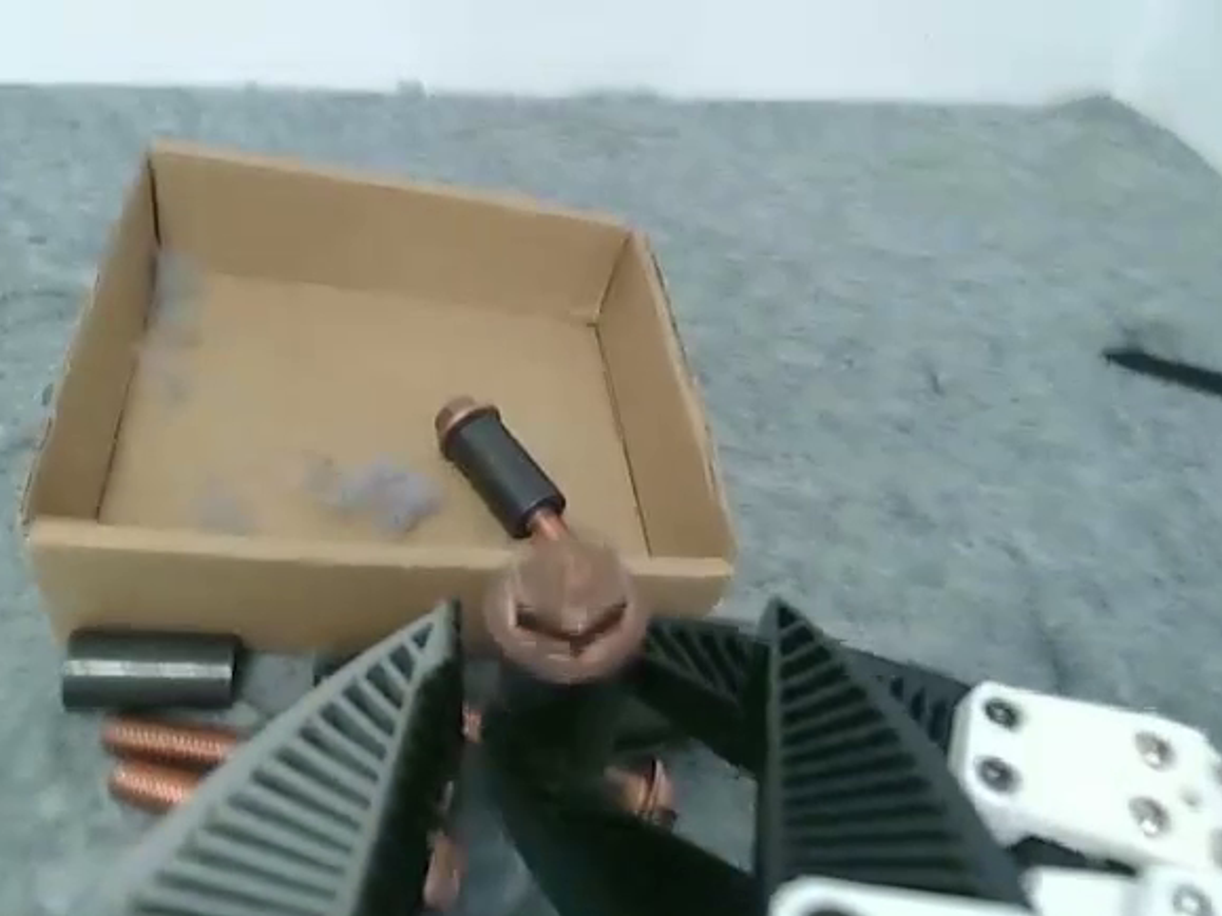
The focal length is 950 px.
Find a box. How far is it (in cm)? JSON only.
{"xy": [347, 304], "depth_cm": 34.0}
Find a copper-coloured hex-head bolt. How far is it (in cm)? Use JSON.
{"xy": [201, 748], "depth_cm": 21.4}
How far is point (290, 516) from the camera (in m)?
0.27
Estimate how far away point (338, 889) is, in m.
0.08
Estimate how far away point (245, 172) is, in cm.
31.6
